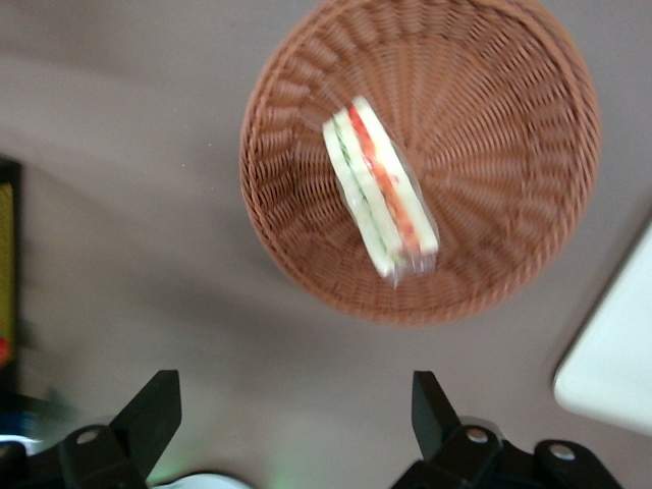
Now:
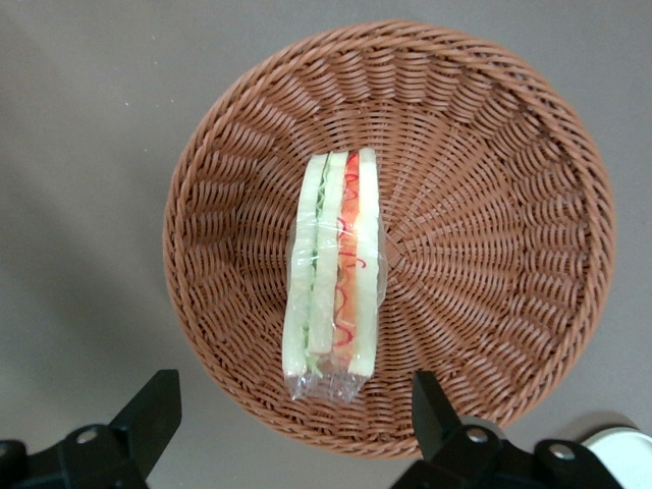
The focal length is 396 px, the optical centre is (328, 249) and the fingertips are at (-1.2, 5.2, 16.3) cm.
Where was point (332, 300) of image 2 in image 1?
[388, 213]
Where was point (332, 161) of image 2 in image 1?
[338, 121]
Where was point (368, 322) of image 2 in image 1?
[418, 214]
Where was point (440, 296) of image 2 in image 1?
[472, 173]
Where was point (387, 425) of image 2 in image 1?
[480, 281]
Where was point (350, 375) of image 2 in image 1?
[423, 251]
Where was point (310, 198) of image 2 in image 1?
[337, 155]
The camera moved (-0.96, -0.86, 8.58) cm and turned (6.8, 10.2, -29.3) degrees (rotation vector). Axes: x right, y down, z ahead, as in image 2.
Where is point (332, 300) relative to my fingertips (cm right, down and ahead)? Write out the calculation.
Same point in image 1: (388, 213)
Lens distortion: small
Without the rotation = (388, 213) rotated by (-6.8, -10.2, 29.3) degrees = (318, 274)
Disparity in y = 274 − 300 = -26 px
Pixels from centre = 274 − 249 = 25 px
Depth = (focal length × move down − pixels from centre × move ahead) / disparity = (396 × (-0.86) − 25 × 8.58) / (-26) = (-340.56 − 214.5) / (-26) = -555.06 / (-26) = 21.3 cm
Right of the camera = (x − centre x) × depth / focal length = (332 − 328) × 21.3 / 396 = 0.2 cm
Down from the camera = (y − centre y) × depth / focal length = (300 − 249) × 21.3 / 396 = 2.7 cm
Offset = (right, down, depth) − fingertips = (0.2, 2.7, 21.3) − (-1.2, 5.2, 16.3) = (1.4, -2.5, 5.0) cm
Between the fingers? no
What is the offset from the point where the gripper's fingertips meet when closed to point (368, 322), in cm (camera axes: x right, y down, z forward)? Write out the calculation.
Same point in image 1: (418, 214)
Lens distortion: small
Without the rotation = (418, 214) rotated by (-6.8, -10.2, 29.3) degrees = (343, 289)
Disparity in y = 289 − 322 = -33 px
Pixels from centre = 289 − 249 = 40 px
Depth = (focal length × move down − pixels from centre × move ahead) / disparity = (396 × (-0.86) − 40 × 8.58) / (-33) = (-340.56 − 343.2) / (-33) = -683.76 / (-33) = 20.7 cm
Right of the camera = (x − centre x) × depth / focal length = (368 − 328) × 20.7 / 396 = 2.1 cm
Down from the camera = (y − centre y) × depth / focal length = (322 − 249) × 20.7 / 396 = 3.8 cm
Offset = (right, down, depth) − fingertips = (2.1, 3.8, 20.7) − (-1.2, 5.2, 16.3) = (3.3, -1.4, 4.4) cm
Between the fingers? no
